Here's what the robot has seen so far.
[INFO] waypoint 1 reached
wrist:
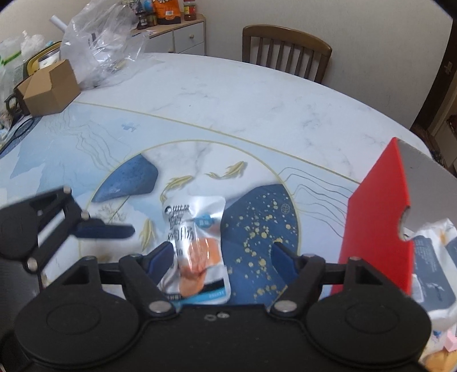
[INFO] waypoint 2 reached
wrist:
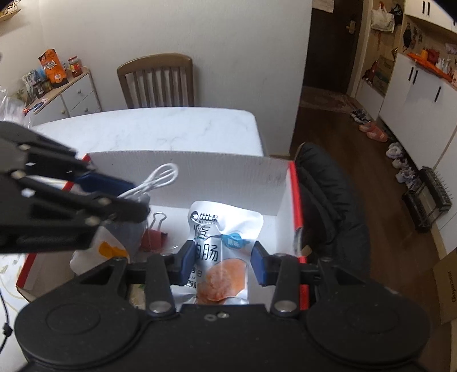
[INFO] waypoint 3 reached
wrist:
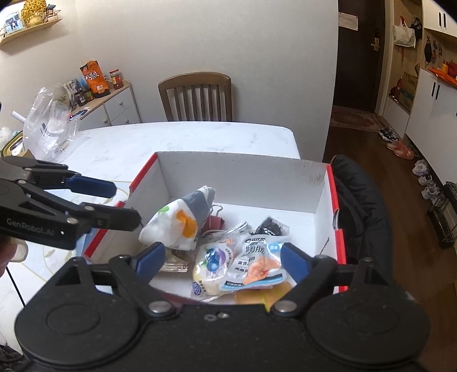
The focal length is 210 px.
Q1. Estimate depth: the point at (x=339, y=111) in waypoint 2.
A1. 208.3 centimeters

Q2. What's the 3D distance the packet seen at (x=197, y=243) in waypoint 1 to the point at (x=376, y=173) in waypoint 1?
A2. 18.9 centimeters

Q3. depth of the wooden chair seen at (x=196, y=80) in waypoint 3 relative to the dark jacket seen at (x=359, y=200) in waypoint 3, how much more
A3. 77.9 centimeters

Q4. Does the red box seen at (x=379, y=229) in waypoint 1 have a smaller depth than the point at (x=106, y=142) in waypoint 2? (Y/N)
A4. Y

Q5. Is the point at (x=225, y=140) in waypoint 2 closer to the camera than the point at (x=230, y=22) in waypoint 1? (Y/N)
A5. Y

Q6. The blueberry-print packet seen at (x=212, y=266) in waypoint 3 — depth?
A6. 25.5 centimeters

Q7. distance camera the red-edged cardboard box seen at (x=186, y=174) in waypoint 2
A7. 27.0 centimeters

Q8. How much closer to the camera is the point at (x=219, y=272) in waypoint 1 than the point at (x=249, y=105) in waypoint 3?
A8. 104.0 centimeters

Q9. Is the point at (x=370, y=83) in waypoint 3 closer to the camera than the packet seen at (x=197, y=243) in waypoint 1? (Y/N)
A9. N

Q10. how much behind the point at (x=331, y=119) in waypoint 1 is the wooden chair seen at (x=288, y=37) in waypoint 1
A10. 45.2 centimeters

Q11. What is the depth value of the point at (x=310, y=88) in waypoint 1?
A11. 41.1 centimeters

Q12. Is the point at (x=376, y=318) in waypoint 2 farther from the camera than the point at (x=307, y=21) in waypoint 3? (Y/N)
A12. N

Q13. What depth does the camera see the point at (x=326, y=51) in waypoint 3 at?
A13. 85.7 centimeters

